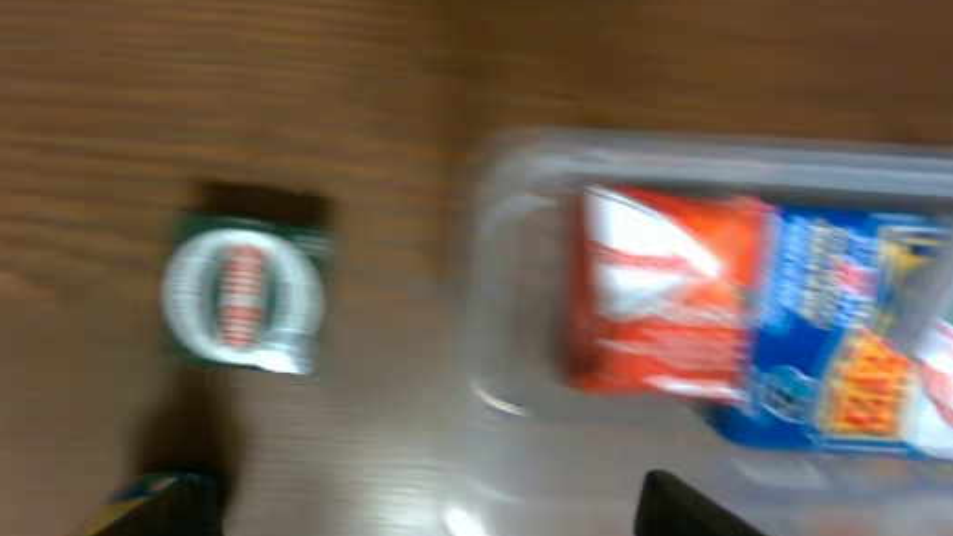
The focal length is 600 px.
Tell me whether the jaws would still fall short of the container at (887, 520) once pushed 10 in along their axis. no
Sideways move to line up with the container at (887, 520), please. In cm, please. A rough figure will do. About 24 cm to the right.
